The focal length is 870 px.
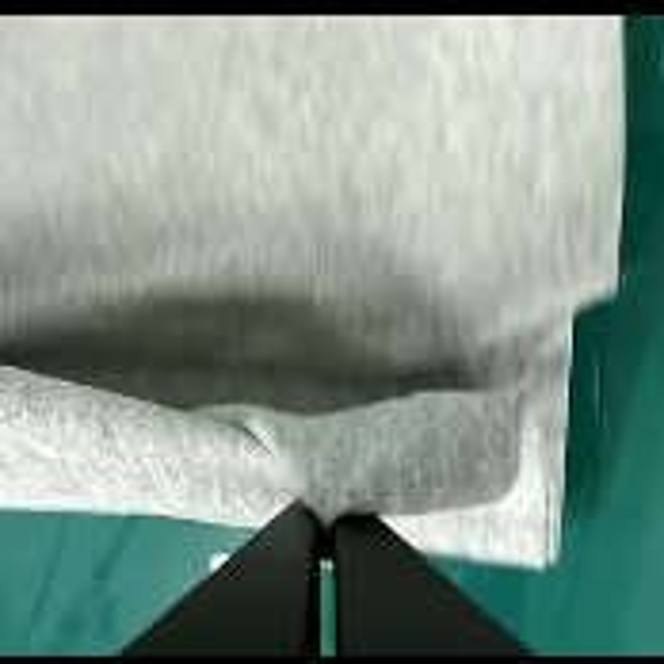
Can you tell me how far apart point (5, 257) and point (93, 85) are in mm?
49

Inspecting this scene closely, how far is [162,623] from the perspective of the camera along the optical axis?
0.356 ft

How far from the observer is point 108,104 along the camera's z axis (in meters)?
0.21

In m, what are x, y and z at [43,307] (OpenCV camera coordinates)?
(-0.075, -0.006, 0.223)

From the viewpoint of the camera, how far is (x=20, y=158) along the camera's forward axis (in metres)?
0.21

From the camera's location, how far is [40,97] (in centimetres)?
20.9

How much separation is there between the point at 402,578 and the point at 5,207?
147mm

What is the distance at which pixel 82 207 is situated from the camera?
21.5cm

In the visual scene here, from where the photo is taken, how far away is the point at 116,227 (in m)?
0.21

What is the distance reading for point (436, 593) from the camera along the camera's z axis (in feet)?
0.39

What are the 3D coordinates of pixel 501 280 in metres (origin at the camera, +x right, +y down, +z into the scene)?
(0.040, -0.012, 0.208)

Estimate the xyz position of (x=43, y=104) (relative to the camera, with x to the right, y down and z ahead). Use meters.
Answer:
(-0.069, -0.054, 0.210)

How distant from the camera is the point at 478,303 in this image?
21.1 centimetres

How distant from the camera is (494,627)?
0.356ft

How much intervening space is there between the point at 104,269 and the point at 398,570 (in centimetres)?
12.5

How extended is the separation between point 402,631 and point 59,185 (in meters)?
0.15

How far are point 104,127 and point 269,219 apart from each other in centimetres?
4.5
